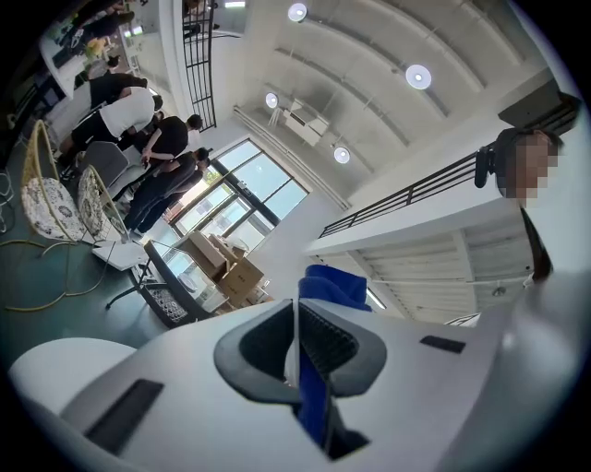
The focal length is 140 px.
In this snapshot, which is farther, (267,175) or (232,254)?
(267,175)

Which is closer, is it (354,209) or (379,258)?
(379,258)

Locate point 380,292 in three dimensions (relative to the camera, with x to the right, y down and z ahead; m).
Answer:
(2.039, 1.390, 2.845)

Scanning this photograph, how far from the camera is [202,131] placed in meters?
4.057

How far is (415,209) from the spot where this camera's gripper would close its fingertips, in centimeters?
198.1

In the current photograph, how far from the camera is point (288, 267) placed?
4.287 meters

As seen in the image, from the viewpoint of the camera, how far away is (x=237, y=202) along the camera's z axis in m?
4.534

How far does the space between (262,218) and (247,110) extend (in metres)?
4.947

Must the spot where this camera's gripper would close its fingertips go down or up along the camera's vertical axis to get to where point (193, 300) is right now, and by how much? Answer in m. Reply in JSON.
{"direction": "down", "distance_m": 0.329}

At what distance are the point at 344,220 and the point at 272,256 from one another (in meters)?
2.403

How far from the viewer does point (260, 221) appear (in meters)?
4.644

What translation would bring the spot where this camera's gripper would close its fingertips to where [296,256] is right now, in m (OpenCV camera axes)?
(0.075, 0.683, 4.344)

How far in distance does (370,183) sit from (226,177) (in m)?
4.970

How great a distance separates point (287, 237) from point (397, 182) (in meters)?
3.447

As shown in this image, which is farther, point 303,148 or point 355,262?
point 303,148

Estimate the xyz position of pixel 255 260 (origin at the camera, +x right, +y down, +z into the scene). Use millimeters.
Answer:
(-1155, 788, 4022)

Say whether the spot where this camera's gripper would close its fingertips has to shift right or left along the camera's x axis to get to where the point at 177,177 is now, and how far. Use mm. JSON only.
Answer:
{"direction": "left", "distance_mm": 1532}

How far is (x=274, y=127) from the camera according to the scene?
15.890 ft

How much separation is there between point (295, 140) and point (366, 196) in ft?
11.581

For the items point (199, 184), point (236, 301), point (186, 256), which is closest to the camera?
point (186, 256)

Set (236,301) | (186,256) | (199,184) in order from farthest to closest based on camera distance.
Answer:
(199,184)
(236,301)
(186,256)

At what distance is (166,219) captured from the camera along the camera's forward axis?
3540 millimetres

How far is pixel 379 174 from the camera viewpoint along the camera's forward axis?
4.049 meters

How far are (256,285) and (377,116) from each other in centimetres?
561.1

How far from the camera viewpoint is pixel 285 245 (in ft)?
14.508

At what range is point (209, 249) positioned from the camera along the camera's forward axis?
2.268m

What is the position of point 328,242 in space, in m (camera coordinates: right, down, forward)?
(0.783, 0.207, 3.162)
